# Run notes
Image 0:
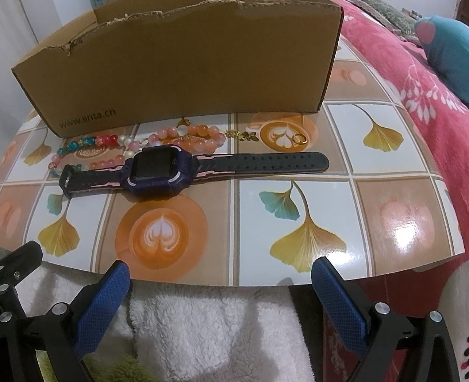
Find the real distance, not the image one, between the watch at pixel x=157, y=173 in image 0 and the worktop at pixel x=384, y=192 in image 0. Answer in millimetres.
181mm.
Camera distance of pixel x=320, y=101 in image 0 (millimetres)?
196mm.
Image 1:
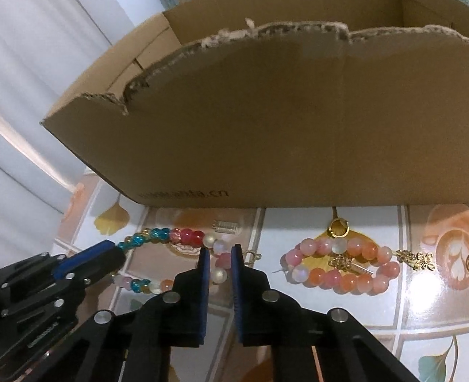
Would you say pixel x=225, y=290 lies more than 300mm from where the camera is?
No.
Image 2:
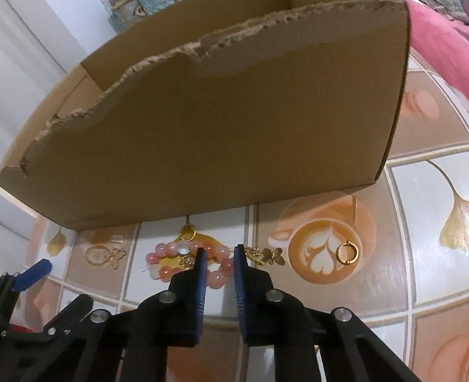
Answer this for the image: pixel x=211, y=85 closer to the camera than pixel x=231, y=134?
Yes.
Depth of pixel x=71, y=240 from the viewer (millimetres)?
195mm.
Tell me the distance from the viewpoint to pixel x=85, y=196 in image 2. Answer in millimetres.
139mm.
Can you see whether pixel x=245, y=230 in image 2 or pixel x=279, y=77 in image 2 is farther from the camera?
Pixel x=245, y=230 in image 2.
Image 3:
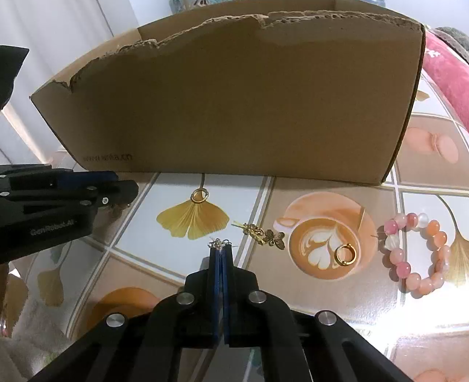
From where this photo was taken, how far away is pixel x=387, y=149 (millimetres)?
114mm.
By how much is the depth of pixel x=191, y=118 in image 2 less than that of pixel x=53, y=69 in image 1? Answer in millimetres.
708mm.
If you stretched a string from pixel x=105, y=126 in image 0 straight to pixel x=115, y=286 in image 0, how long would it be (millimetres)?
181mm.
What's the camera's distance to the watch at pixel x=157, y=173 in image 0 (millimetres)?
155mm.
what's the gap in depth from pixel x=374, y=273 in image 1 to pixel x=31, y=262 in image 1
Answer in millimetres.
37mm.
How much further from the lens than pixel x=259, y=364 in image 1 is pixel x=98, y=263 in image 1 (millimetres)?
54mm.
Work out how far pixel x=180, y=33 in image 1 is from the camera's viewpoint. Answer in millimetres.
221mm.
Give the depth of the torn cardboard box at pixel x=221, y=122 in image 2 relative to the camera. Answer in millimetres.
93mm.
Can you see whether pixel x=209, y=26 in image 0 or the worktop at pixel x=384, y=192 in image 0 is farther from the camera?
The worktop at pixel x=384, y=192 in image 0.
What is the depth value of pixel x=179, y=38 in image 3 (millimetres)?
89mm.
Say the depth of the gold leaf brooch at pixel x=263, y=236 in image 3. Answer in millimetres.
133mm.
